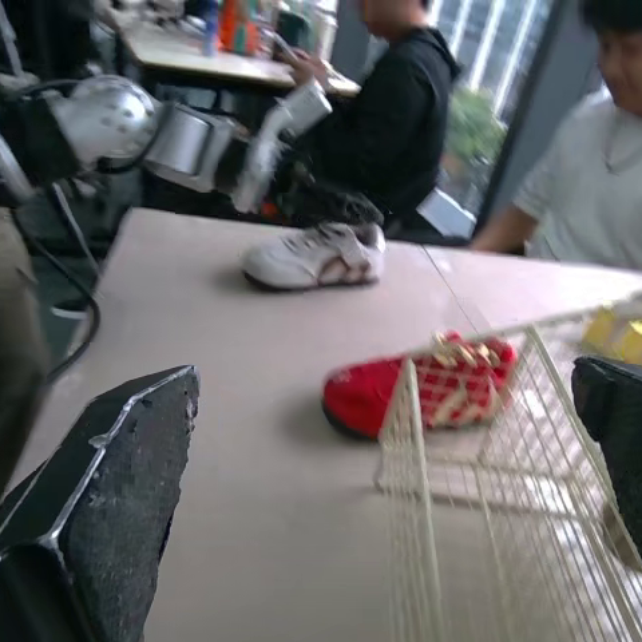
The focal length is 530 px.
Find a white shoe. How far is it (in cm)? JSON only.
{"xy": [327, 254], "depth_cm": 54.7}
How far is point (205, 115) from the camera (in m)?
0.425
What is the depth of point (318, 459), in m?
0.368
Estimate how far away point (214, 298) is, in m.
0.506
